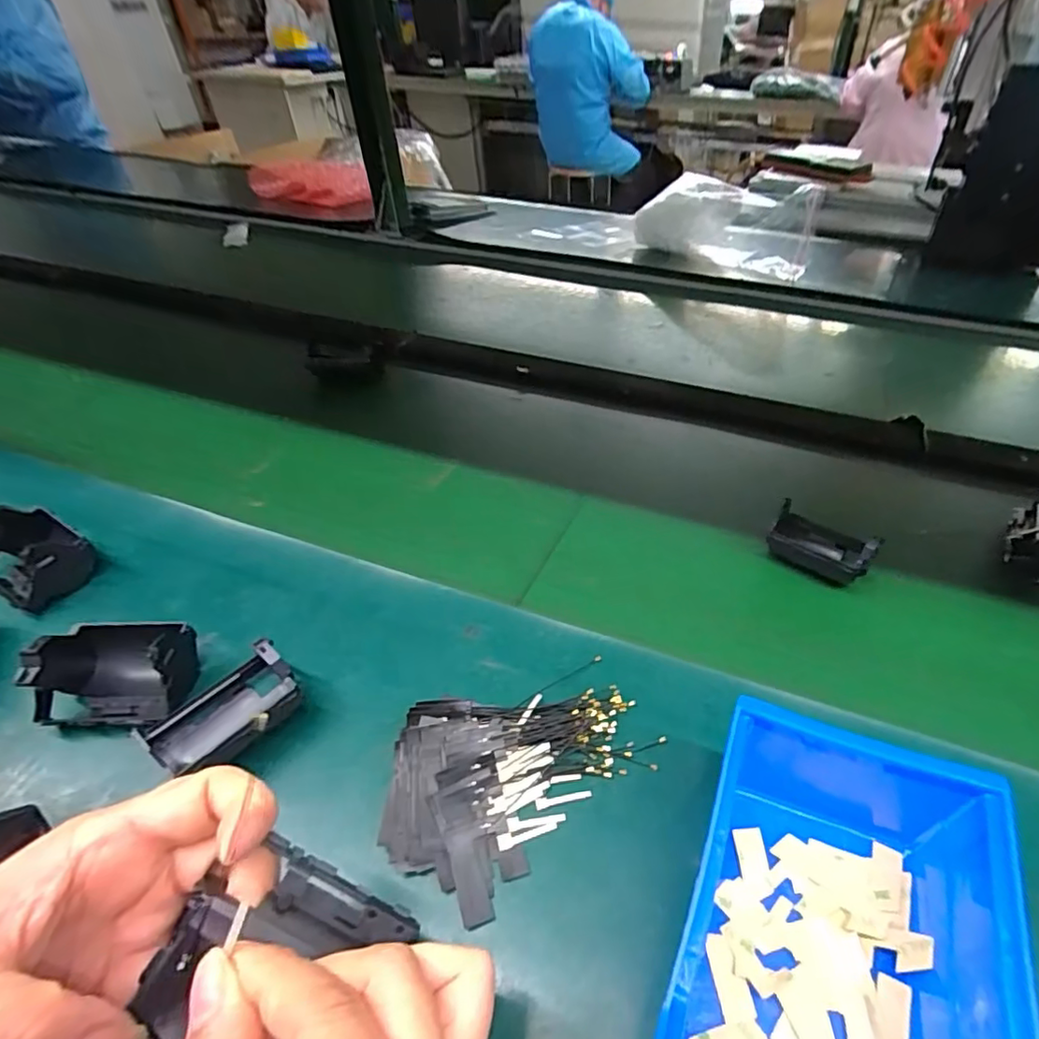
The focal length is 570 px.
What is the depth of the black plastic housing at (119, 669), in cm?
31.5
